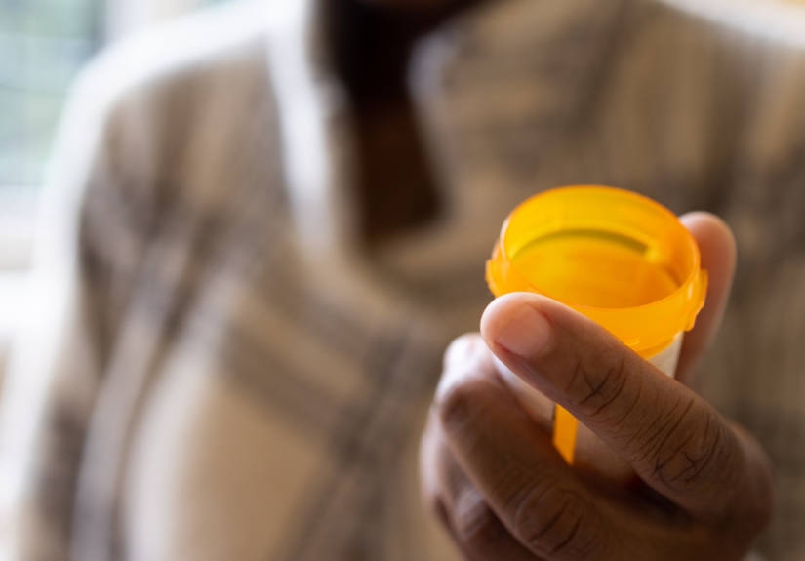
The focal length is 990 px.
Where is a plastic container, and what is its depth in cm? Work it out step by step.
Pixel: (605, 271)
Edges: (515, 209), (689, 330)
Apparent span = √((689 - 515)² + (330 - 209)²) = 212 px
Physical span ≈ 4.3 cm
Depth = focal length × physical span / apparent span = 990 × 4.3 / 212 = 20.1 cm
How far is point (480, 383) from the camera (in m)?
0.205
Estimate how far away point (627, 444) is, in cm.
18.4
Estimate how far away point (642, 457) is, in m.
0.186
